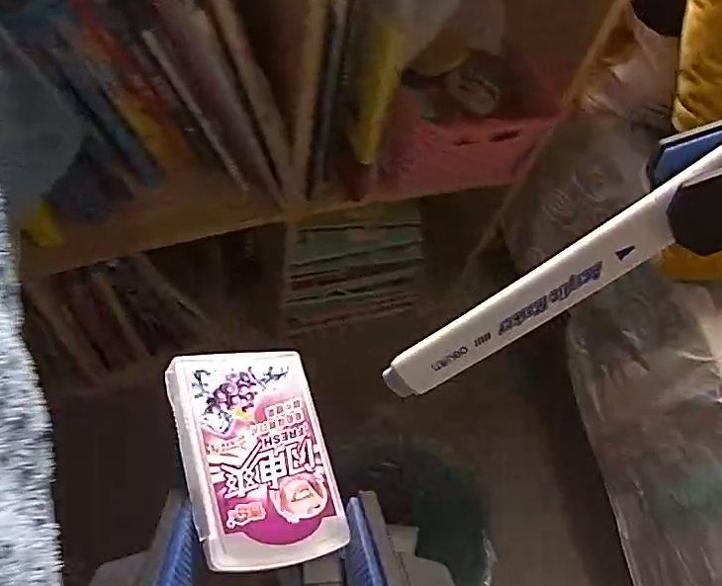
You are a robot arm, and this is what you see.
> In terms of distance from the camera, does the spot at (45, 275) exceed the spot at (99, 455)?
No.
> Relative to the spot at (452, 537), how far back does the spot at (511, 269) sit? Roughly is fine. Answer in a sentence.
Depth-wise, the spot at (511, 269) exceeds the spot at (452, 537) by 0.41 m.
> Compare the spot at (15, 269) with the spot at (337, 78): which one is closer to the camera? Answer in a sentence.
Out of the spot at (15, 269) and the spot at (337, 78), closest to the camera is the spot at (15, 269).
